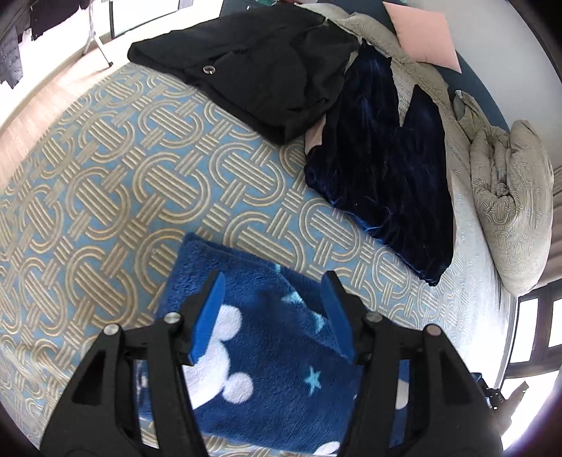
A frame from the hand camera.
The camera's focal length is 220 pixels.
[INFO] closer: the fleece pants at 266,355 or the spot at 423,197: The fleece pants at 266,355.
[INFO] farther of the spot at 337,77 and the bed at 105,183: The spot at 337,77.
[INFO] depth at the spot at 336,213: 247mm.
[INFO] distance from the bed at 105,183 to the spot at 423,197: 459mm.
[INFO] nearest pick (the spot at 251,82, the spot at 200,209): The spot at 200,209.
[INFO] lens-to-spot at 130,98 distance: 199mm.
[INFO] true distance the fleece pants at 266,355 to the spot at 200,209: 150mm.
